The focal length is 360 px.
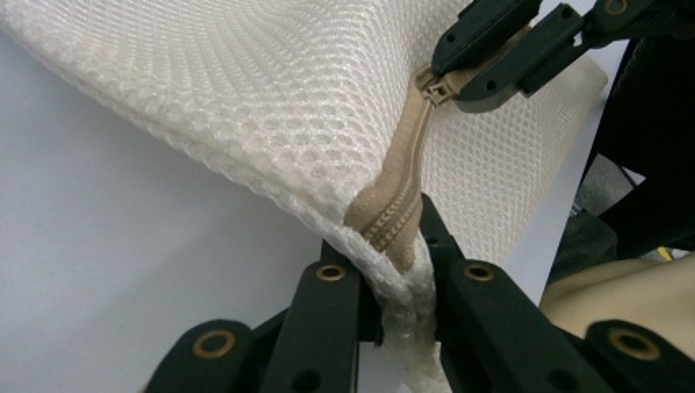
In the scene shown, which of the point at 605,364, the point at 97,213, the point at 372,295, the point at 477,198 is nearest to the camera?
the point at 605,364

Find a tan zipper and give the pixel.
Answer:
(399, 192)

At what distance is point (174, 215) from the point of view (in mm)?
115

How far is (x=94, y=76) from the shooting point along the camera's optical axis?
9.1cm

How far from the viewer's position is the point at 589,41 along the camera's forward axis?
11.0cm

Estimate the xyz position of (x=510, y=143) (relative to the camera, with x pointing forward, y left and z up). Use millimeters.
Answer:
(165, -77, 25)

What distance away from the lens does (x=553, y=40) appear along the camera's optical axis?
107 mm

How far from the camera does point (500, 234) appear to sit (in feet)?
0.477

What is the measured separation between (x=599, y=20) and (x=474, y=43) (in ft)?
0.126

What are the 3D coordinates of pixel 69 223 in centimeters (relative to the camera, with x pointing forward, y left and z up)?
(10.3, 8.1, -0.8)

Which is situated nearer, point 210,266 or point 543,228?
point 210,266

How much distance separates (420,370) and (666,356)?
4.8 cm

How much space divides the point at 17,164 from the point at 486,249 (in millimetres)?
160

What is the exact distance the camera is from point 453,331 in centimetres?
6.9

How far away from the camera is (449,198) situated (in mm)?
138

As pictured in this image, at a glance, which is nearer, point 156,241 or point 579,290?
point 156,241

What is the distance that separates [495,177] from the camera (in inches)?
6.07
